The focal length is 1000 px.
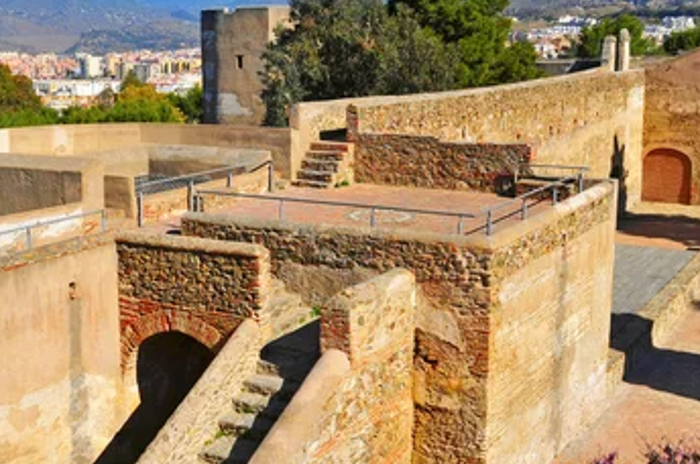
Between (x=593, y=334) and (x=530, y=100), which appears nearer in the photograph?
(x=593, y=334)

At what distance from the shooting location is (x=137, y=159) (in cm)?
1627

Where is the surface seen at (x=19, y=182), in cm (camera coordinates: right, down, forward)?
(-408, -62, 1215)

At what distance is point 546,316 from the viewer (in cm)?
1117

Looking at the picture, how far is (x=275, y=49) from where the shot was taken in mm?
25988

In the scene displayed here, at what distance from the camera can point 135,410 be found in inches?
431

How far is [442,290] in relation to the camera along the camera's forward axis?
9.89 metres

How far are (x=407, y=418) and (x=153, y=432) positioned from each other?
292 cm

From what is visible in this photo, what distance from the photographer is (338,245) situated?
34.1 feet

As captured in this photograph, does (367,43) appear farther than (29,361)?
Yes

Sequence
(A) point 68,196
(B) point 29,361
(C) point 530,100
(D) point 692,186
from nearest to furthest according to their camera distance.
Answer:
(B) point 29,361 → (A) point 68,196 → (C) point 530,100 → (D) point 692,186

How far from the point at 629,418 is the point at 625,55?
1937 cm

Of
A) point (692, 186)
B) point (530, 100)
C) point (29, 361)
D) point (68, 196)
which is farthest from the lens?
point (692, 186)

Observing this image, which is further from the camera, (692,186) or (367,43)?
(692,186)

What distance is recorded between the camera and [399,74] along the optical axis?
23.9m

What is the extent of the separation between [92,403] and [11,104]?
40.4 meters

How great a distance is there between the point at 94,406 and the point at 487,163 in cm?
682

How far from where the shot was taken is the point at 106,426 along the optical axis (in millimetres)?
10582

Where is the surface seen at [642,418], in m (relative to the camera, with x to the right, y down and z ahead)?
(3.92, 2.51, 13.76)

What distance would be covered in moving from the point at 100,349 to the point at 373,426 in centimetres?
305

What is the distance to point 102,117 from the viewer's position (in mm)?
37646

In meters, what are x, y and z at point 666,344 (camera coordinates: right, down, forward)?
(5.40, 1.93, 17.49)

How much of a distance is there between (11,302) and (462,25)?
1086 inches
